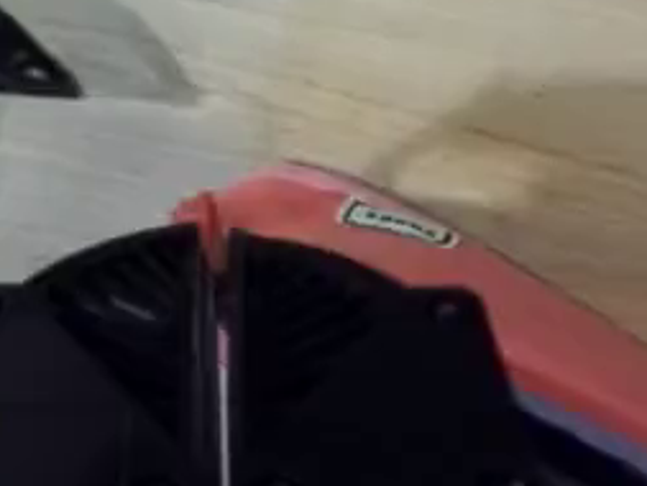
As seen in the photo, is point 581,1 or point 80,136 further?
point 80,136

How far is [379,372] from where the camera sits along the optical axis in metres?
0.135

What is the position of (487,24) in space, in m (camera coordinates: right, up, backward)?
(0.056, 0.077, -0.331)

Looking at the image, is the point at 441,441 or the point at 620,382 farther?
the point at 620,382

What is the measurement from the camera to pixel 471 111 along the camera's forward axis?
333 mm

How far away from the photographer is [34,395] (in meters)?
0.127

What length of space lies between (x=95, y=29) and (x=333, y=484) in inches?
10.84

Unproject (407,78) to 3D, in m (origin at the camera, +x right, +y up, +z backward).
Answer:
(0.029, 0.059, -0.336)

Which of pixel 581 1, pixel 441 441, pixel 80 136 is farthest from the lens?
pixel 80 136

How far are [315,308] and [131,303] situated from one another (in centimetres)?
3.0

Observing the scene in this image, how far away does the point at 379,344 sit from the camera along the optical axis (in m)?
0.140

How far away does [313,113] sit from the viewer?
341mm

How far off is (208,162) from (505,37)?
115 millimetres

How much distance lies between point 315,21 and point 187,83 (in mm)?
53

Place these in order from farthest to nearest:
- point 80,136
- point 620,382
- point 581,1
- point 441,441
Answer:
point 80,136, point 581,1, point 620,382, point 441,441

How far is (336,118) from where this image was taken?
34.0cm

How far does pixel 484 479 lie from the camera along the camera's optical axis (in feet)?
0.401

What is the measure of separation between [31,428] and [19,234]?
254 millimetres

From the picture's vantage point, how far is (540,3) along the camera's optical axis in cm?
32.8

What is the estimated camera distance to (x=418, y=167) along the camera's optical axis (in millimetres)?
336

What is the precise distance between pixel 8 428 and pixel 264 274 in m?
0.050

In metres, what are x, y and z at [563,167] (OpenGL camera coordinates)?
(0.080, 0.026, -0.329)
